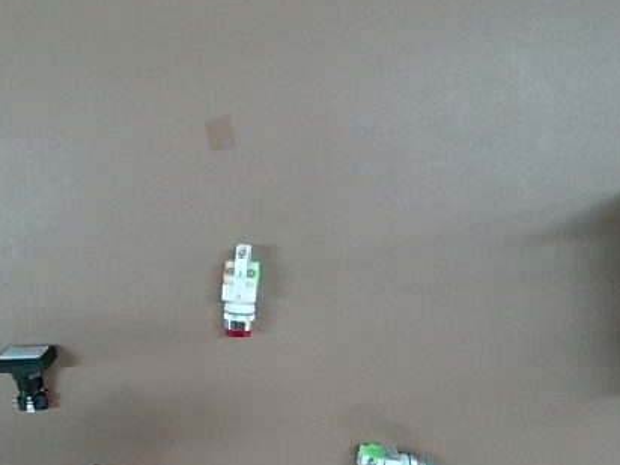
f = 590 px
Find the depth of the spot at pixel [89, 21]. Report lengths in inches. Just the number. 20.7
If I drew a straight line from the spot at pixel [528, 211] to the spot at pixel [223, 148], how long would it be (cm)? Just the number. 28.1
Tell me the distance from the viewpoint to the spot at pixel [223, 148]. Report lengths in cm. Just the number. 53.4
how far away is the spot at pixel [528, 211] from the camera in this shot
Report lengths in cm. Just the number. 54.4
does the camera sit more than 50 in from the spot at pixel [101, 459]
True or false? false
